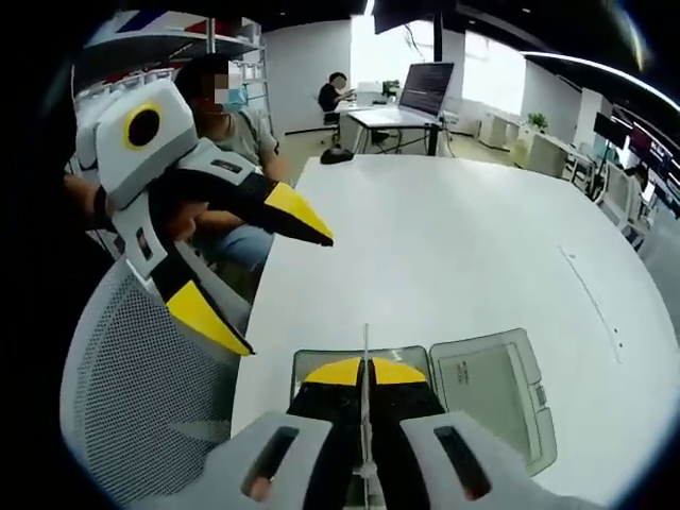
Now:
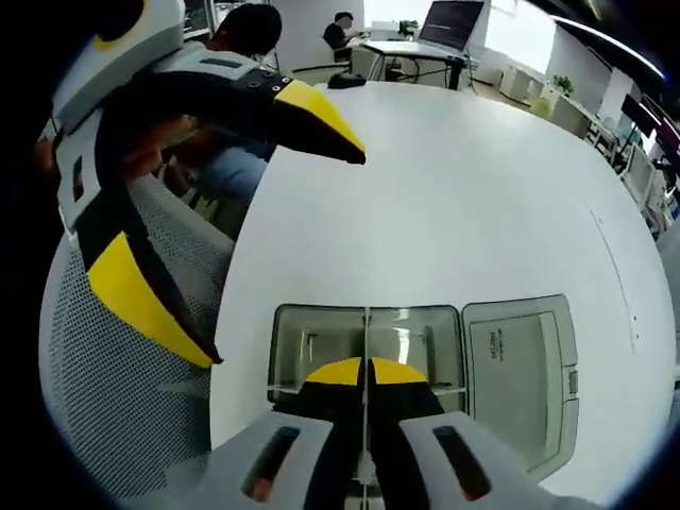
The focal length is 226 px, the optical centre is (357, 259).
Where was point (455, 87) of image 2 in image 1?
[434, 150]
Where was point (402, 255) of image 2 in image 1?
[386, 313]
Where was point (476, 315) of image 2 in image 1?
[443, 352]
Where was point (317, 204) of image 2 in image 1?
[317, 275]
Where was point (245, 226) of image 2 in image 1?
[259, 293]
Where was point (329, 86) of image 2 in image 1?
[322, 161]
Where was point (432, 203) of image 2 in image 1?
[411, 269]
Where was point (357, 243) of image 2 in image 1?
[350, 306]
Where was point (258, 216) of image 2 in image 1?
[269, 284]
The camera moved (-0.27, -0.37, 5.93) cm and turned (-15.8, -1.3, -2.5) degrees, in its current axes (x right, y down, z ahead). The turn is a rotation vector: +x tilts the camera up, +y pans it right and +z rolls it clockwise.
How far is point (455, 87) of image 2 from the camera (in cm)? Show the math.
Same point in image 1: (434, 150)
Lens distortion: too large to triangulate
Estimated depth ≈ 62.7 cm
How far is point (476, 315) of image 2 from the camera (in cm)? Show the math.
Same point in image 1: (443, 352)
Lens distortion: too large to triangulate
Estimated depth ≈ 13.6 cm
